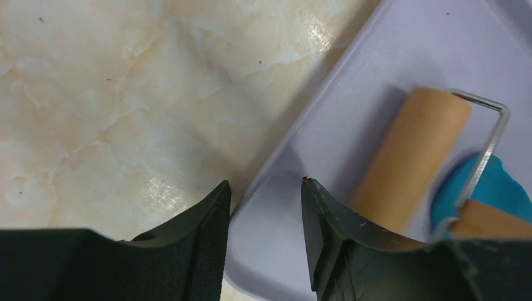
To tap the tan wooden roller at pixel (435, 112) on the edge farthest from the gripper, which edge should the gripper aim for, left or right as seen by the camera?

right

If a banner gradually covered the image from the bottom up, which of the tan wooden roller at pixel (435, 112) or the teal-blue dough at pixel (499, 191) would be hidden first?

the teal-blue dough

